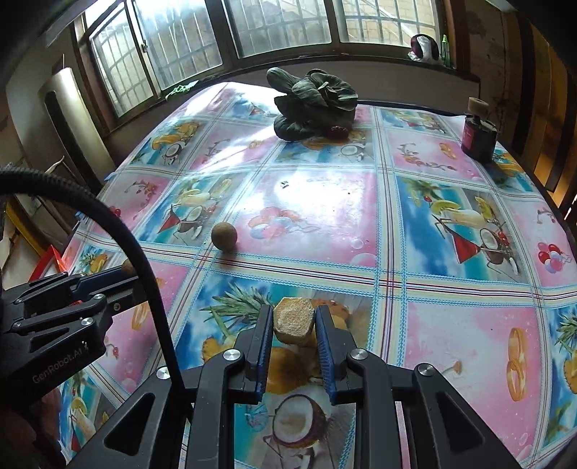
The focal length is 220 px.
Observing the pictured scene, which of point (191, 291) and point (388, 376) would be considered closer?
point (388, 376)

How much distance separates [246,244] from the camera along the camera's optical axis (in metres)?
0.186

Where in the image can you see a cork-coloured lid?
(478,107)

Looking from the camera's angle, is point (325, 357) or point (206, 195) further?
point (206, 195)

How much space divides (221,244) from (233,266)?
0.069ft

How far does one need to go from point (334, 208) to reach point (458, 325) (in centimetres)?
14.1

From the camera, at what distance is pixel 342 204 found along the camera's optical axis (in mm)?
195

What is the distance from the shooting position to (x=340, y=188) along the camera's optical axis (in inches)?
8.30

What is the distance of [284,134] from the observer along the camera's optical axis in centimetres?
30.5

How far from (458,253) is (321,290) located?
0.117 metres

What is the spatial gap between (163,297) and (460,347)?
22.8 cm

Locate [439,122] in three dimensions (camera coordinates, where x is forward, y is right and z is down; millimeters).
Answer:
(306, 294, -265)

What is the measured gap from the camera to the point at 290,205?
207 mm

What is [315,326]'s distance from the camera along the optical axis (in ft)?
0.381

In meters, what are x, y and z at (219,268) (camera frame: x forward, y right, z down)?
(0.176, -0.058, 0.010)

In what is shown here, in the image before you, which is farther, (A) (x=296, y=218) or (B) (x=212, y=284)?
(A) (x=296, y=218)

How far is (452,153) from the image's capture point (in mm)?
233

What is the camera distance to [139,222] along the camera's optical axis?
25.6cm
